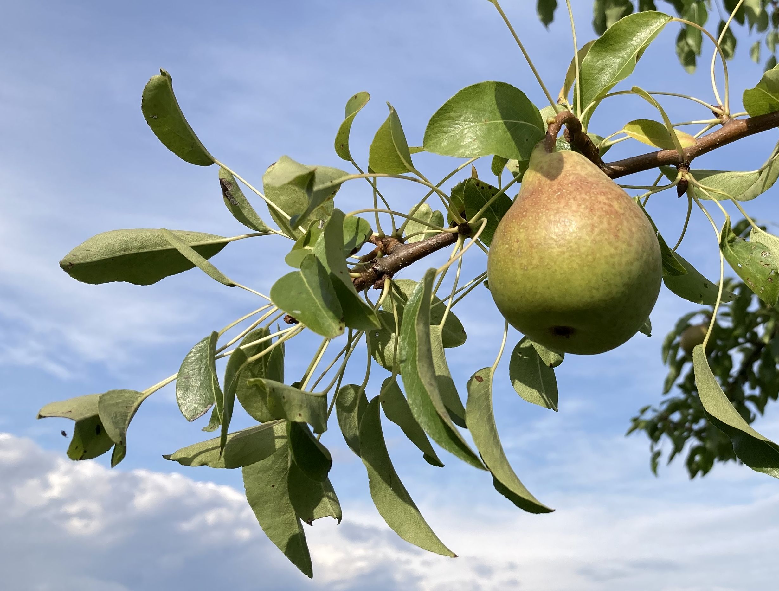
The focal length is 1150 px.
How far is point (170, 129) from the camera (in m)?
0.519
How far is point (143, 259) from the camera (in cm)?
51.9
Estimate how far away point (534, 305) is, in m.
0.424
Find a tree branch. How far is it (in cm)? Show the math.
Pixel: (403, 255)
Endpoints: (353, 280), (466, 226)
Size in the image = √((466 − 353)² + (280 − 226)²) = 125 px
Real size ≈ 5.5 cm
Depth = focal length × real size / size in the image = 1150 × 5.5 / 125 = 50.6 cm
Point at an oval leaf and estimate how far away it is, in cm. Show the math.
Pixel: (135, 256)
Endpoints: (59, 264), (229, 240)
Size in the image = √((229 − 59)² + (264 − 240)²) = 172 px
Real size ≈ 7.7 cm
Depth = focal length × real size / size in the image = 1150 × 7.7 / 172 = 51.5 cm
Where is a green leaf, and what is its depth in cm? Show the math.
Pixel: (426, 375)
Endpoints: (417, 284), (448, 451)
Size in the image = √((448 − 417)² + (451 − 284)²) = 170 px
Real size ≈ 5.9 cm
Depth = focal length × real size / size in the image = 1150 × 5.9 / 170 = 39.9 cm
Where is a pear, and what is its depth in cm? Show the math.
Pixel: (574, 258)
Endpoints: (541, 142), (593, 353)
Size in the image = √((593 − 541)² + (353 − 142)²) = 217 px
Real size ≈ 8.0 cm
Depth = focal length × real size / size in the image = 1150 × 8.0 / 217 = 42.4 cm
